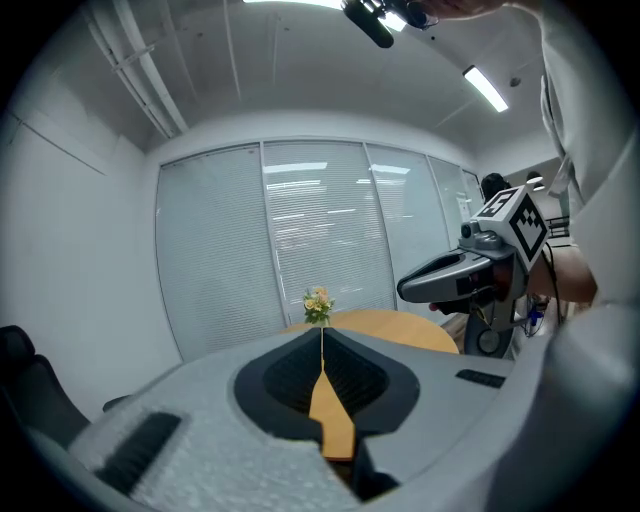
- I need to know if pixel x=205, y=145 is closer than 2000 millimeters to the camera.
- Yes
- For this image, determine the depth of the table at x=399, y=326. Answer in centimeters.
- 72.7 centimeters
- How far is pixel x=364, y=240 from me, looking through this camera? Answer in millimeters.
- 1367 millimeters
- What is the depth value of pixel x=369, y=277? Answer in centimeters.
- 136.1 centimeters
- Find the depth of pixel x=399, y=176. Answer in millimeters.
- 1520 millimeters
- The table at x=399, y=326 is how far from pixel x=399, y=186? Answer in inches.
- 58.3 inches
